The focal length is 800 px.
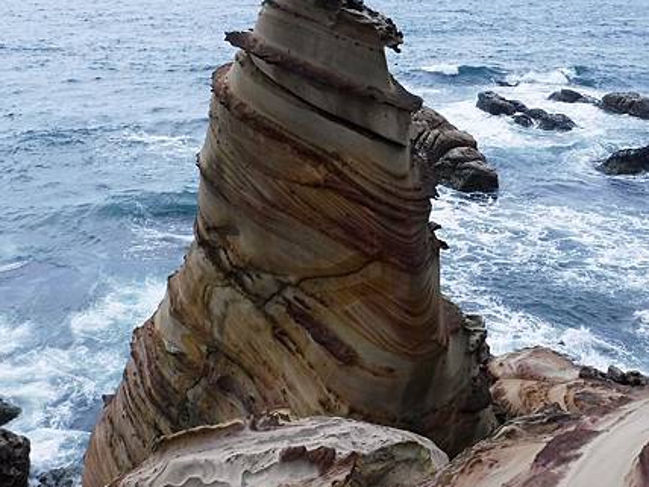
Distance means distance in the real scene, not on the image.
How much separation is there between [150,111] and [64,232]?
53.5 feet

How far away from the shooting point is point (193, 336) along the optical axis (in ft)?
24.0

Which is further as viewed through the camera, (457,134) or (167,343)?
(457,134)

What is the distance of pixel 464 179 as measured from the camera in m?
22.7

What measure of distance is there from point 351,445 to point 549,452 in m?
1.21

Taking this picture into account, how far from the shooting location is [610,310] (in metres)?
15.6

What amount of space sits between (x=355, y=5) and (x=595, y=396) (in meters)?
4.29

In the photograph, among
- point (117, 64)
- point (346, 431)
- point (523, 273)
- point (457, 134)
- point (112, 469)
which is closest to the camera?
point (346, 431)

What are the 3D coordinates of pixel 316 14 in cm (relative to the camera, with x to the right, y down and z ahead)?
(-7, -184, 638)

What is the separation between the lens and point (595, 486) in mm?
3844

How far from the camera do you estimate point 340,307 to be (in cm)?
667

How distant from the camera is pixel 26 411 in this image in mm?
12627

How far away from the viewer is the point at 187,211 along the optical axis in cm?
2185

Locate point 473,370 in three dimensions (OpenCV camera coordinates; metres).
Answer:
(1.43, 1.22, 7.73)

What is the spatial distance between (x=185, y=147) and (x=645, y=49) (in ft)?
137

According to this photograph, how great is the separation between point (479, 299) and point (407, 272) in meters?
9.72

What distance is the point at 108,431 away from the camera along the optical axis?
26.8 feet

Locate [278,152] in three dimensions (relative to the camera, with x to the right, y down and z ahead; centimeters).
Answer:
(-38, -75, 657)

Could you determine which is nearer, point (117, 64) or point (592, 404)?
point (592, 404)

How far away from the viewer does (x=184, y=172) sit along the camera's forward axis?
25546 millimetres

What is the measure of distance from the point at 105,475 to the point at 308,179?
368cm

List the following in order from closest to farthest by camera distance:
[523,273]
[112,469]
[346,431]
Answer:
[346,431] < [112,469] < [523,273]

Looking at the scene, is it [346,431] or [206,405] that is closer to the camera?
[346,431]
